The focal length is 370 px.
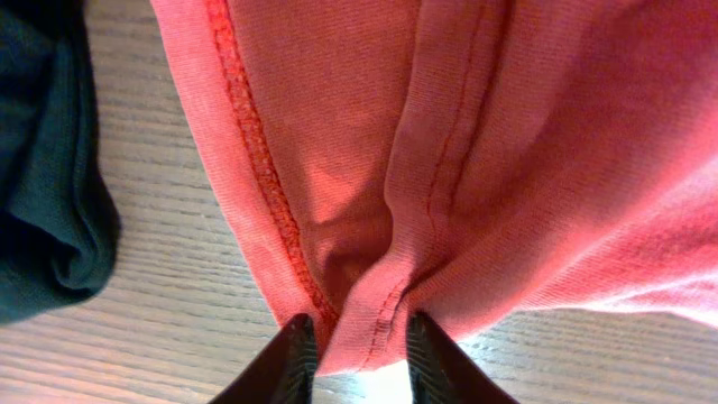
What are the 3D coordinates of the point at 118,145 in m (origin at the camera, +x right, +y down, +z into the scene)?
(-0.064, -0.015, 0.095)

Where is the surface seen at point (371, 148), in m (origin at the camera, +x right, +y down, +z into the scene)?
(0.002, -0.013, 0.088)

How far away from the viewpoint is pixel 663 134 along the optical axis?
75 millimetres

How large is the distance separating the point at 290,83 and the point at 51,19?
0.053 metres

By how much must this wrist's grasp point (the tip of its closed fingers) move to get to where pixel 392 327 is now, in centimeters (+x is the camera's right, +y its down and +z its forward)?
(0.9, 0.1, 0.6)

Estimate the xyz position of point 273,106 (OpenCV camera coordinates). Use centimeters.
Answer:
(-2.1, -2.3, 8.6)

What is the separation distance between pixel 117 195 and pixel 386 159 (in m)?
0.076

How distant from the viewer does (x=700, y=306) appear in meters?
0.102

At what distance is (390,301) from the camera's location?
9.8cm

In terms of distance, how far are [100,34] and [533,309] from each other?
0.434ft

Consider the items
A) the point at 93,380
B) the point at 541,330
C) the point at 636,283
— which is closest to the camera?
the point at 636,283

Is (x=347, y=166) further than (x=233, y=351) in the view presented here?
No

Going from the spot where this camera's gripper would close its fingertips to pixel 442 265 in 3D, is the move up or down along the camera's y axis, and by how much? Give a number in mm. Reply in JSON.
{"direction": "up", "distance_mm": 17}

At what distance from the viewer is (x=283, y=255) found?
0.326ft

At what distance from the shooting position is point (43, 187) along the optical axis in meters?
0.088

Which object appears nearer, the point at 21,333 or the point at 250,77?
the point at 250,77

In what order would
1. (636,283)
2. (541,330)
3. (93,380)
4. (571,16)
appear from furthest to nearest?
(93,380) > (541,330) > (636,283) > (571,16)

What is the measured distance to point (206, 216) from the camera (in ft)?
0.340

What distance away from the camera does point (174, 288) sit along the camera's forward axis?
0.116m

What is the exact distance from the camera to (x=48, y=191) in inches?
3.49

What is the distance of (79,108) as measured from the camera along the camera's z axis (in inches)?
3.38

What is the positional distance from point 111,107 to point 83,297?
0.060m

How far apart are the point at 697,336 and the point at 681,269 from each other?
4.0cm

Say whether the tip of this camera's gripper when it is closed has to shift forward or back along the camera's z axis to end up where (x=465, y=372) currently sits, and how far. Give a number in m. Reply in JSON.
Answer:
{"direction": "back", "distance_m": 0.033}

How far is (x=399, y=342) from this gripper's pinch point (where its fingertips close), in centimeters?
1.6

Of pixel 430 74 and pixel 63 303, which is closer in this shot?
pixel 430 74

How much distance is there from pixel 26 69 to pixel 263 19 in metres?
0.053
